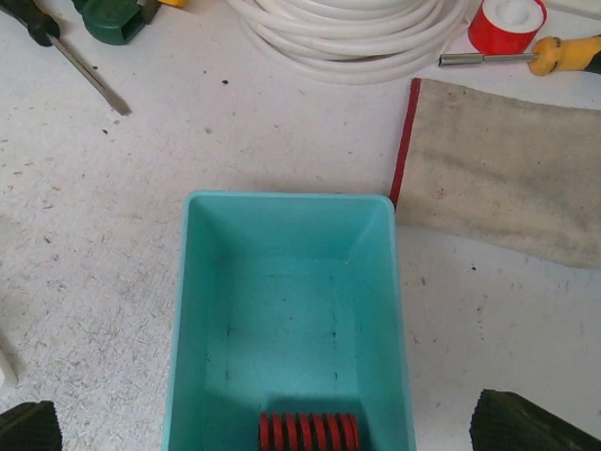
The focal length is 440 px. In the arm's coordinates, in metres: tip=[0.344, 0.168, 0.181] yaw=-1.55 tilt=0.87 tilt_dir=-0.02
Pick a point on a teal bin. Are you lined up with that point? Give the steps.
Teal bin: pixel (290, 326)
Going straight down, the gripper lands at: (248, 439)
Offset right in the image ≈ 0.025 m
Offset up in the image ≈ 0.065 m
Image right, in the arm's axes = (cos(yaw), sin(yaw)) = (cos(-1.55), sin(-1.55)) = (0.021, -1.000)
Image up, in the arm's axes = (-sin(yaw), cos(yaw)) = (1.000, 0.021)
Move = offset right × image right + offset up × image up = 0.025 × (0.021, -1.000) + 0.065 × (1.000, 0.021) = (0.066, -0.024) m
Target = tip + move = (0.344, 0.168) + (0.066, -0.024) = (0.410, 0.144) m
Length of the move = √(0.066² + (-0.024)²) = 0.070 m
Lined up (within 0.02 m)? 0.070 ≥ 0.02, so no
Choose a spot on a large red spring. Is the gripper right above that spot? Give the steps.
Large red spring: pixel (304, 441)
Going straight down, the gripper lands at: (248, 439)
Offset right in the image ≈ 0.029 m
Offset up in the image ≈ -0.002 m
Image right, in the arm's axes = (cos(yaw), sin(yaw)) = (cos(-1.55), sin(-1.55)) = (0.021, -1.000)
Image up, in the arm's axes = (-sin(yaw), cos(yaw)) = (1.000, 0.021)
Move = offset right × image right + offset up × image up = 0.029 × (0.021, -1.000) + (-0.002) × (1.000, 0.021) = (-0.001, -0.029) m
Target = tip + move = (0.344, 0.168) + (-0.001, -0.029) = (0.343, 0.139) m
Length of the move = √((-0.001)² + (-0.029)²) = 0.029 m
Lined up (within 0.02 m)? 0.029 ≥ 0.02, so no
